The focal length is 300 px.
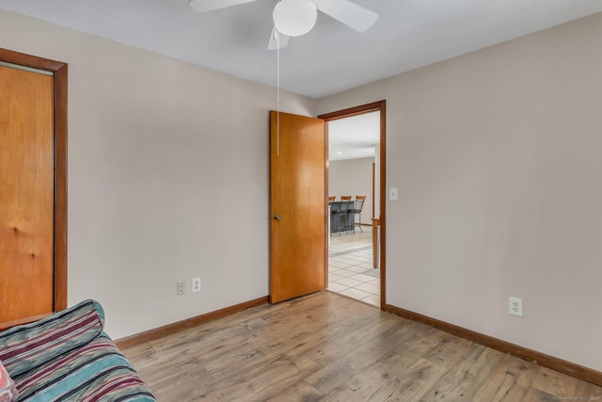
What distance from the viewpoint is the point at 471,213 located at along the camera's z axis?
2342 mm

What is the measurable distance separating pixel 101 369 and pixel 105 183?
1459 mm

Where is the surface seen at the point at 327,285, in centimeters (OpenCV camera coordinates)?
(33, 103, 365)

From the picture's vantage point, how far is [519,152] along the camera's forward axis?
211 cm

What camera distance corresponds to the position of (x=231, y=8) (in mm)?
1775

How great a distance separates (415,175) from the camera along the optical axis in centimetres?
268

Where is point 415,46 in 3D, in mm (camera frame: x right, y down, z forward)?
(851, -1149, 2234)

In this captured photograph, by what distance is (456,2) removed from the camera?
171 centimetres

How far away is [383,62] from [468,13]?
77cm

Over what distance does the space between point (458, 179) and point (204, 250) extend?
2.22 metres

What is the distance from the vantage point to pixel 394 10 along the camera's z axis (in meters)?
1.78

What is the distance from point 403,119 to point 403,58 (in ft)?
1.71

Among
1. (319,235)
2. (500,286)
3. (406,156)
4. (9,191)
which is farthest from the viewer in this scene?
(319,235)

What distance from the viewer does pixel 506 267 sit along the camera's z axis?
2.18m

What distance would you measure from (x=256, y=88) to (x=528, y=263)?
106 inches

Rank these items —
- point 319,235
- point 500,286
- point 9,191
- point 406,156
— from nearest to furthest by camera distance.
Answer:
point 9,191 → point 500,286 → point 406,156 → point 319,235

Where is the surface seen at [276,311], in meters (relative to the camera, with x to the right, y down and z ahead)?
(-0.24, 1.07, 2.92)

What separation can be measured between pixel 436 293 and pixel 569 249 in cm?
97

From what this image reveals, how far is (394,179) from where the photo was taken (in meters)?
2.83

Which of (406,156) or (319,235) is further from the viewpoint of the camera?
(319,235)

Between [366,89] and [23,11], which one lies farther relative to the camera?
[366,89]

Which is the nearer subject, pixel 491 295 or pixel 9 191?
pixel 9 191

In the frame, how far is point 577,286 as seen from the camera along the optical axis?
1.90 m
